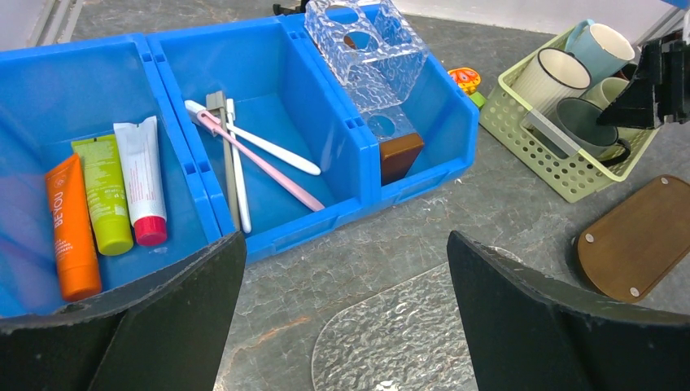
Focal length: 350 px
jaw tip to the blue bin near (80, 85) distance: 35.5 cm
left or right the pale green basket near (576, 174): Right
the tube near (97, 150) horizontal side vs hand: Left
